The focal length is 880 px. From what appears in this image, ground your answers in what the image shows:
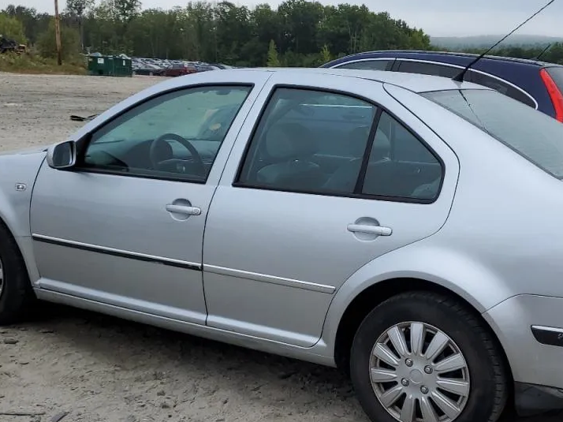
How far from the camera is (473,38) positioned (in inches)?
197

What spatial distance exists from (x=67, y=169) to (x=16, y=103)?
19.1 meters

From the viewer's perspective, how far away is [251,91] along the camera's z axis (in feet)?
14.1

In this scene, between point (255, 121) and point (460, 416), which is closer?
point (460, 416)

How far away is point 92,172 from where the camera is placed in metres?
4.63

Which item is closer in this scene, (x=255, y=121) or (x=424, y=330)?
(x=424, y=330)

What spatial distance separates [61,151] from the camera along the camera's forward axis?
15.3ft

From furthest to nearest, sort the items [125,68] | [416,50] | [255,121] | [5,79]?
[125,68] > [5,79] > [416,50] > [255,121]

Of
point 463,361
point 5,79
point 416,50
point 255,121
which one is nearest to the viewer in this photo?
point 463,361

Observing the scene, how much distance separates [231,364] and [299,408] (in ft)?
2.13

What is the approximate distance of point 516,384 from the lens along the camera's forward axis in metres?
3.37

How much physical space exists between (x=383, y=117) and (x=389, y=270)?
722mm

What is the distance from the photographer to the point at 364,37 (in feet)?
194

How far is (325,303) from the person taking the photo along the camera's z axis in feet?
12.3

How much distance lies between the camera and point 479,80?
9.59 meters

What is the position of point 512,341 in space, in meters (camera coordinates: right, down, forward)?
(0.89, 0.50, 3.30)

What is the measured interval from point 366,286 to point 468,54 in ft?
21.4

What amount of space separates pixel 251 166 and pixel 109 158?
3.06 feet

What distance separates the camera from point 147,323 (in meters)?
4.44

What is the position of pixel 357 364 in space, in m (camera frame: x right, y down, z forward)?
(0.33, 0.66, 3.72)

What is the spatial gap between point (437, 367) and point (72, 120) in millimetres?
16085

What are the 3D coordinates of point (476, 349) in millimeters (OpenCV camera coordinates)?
(762, 538, 3361)

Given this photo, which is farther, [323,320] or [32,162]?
[32,162]
